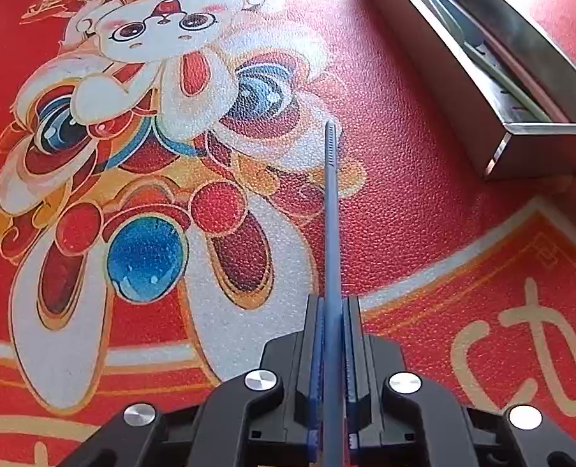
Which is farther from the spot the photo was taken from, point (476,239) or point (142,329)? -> point (476,239)
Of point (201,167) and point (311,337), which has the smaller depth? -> point (311,337)
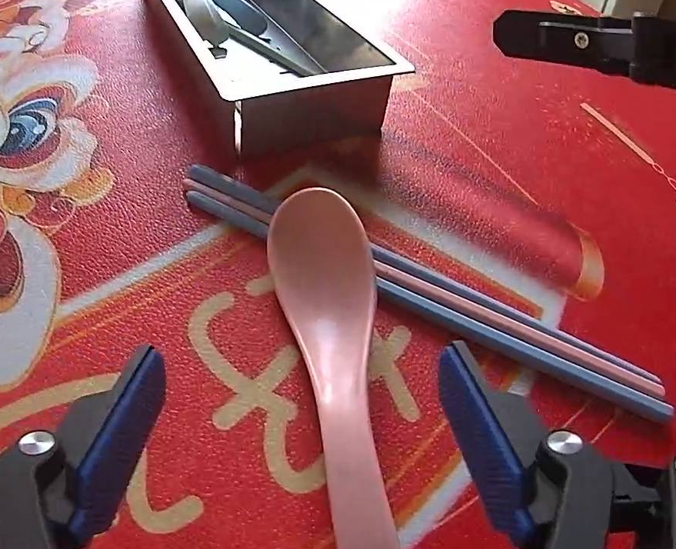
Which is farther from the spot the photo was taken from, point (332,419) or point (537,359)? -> point (537,359)
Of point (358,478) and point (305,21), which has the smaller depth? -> point (358,478)
